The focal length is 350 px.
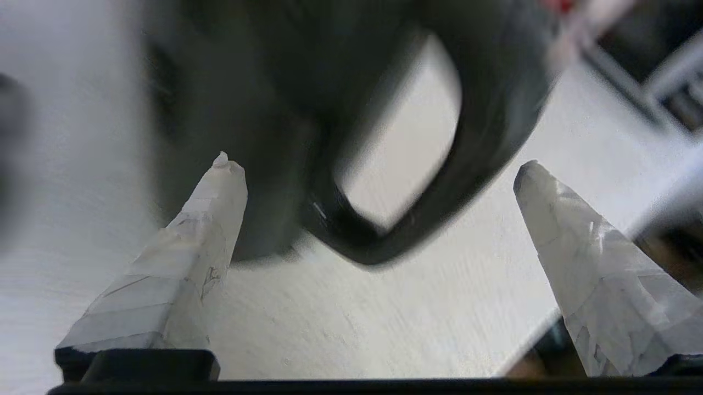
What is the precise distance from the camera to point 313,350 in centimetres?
24.1

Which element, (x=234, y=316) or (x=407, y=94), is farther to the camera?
(x=407, y=94)

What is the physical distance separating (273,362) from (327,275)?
0.237 ft

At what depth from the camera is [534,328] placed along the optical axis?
0.328 metres

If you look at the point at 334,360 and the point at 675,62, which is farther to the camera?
the point at 675,62

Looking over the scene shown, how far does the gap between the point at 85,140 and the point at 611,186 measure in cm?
63.3

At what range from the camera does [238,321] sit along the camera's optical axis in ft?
0.757

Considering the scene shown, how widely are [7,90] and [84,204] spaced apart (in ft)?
0.348

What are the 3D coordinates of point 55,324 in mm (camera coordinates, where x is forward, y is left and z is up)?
(194, 166, -70)

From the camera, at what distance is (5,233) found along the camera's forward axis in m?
0.206

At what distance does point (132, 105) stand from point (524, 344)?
39.1cm

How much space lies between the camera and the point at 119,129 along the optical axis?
0.264 m

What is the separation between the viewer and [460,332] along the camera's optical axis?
294 millimetres

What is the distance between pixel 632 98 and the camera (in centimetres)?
69.1

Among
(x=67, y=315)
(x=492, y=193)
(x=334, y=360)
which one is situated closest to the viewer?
(x=67, y=315)

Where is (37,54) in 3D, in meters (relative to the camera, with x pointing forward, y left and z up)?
(0.268, 0.243, 0.112)

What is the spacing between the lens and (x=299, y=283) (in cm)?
26.0
